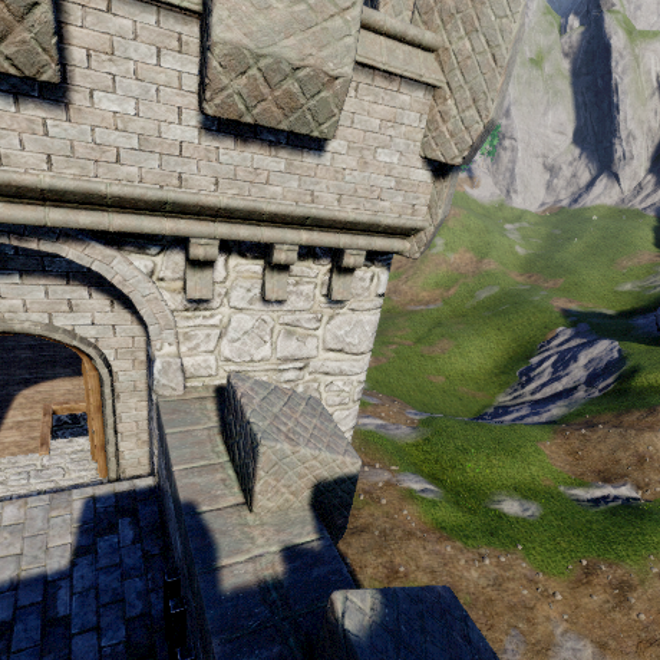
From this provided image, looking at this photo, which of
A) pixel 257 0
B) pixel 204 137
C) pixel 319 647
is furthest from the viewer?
pixel 204 137

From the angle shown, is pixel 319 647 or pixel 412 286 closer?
pixel 319 647

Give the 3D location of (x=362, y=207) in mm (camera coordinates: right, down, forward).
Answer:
(452, -1563, 6100)

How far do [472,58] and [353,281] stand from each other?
3206 millimetres

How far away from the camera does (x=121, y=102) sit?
15.4ft

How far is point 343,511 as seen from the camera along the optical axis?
17.5 feet

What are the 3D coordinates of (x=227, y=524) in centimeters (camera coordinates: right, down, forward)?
(-102, 199, 464)

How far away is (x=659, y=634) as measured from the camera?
15.5 metres

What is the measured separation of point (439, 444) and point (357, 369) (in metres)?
22.4

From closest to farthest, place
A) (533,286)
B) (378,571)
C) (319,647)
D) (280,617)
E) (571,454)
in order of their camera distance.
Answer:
(319,647), (280,617), (378,571), (571,454), (533,286)

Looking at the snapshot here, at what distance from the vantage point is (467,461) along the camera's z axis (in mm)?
26459

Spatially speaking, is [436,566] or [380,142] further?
[436,566]

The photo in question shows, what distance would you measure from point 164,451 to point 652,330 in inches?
1875

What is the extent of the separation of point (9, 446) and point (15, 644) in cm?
408

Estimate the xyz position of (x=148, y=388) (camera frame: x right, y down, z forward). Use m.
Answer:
(-2.68, 0.91, 7.17)

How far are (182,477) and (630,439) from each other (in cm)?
3084

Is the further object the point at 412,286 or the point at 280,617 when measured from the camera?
the point at 412,286

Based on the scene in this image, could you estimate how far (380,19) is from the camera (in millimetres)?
5248

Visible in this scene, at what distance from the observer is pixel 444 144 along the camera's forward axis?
5927 mm

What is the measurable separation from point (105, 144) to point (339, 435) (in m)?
3.79

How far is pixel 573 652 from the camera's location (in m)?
15.3

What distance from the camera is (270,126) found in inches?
198

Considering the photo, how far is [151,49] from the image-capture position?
462 centimetres
